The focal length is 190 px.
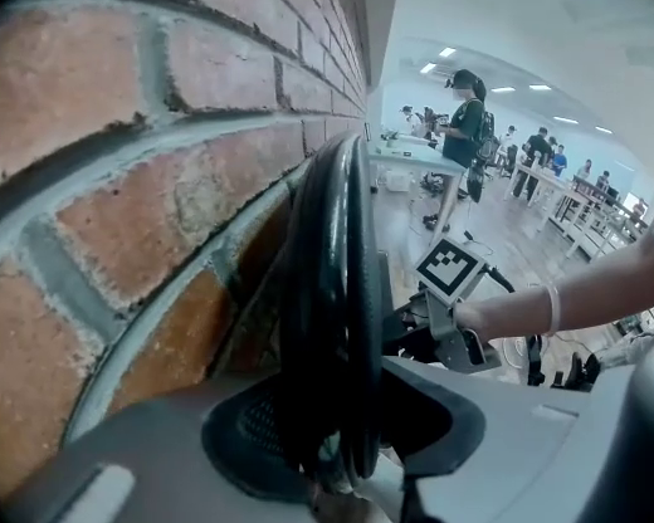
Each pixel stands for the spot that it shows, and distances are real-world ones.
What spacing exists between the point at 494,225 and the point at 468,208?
49.4cm

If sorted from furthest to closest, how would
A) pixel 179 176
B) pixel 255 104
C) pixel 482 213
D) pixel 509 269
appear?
pixel 482 213, pixel 509 269, pixel 255 104, pixel 179 176

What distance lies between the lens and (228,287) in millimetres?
116

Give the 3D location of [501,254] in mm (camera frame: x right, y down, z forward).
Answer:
(1888, -89, 1593)

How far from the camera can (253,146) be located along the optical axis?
12.1 cm

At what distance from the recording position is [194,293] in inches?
3.46

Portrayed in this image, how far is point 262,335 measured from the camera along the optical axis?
16.4cm

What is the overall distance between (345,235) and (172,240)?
0.08m

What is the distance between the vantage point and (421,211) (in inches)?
87.45

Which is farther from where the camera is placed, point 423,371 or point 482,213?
point 482,213

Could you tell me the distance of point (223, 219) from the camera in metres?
0.10

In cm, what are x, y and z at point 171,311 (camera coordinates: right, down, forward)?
(-7.1, 2.2, 7.4)

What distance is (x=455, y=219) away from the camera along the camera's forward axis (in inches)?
82.42

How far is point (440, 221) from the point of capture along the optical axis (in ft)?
4.78

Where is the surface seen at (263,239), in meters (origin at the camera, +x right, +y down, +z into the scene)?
(-0.053, -0.018, 0.156)

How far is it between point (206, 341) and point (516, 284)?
85.48 inches

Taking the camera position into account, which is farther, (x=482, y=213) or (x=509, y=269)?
(x=482, y=213)

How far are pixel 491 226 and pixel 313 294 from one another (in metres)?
2.97

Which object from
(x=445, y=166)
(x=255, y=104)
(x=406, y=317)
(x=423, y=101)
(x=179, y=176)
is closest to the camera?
(x=179, y=176)

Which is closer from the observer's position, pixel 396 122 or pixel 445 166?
pixel 445 166

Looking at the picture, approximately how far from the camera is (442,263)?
0.19 m

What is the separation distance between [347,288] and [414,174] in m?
3.61

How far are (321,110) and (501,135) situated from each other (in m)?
5.23
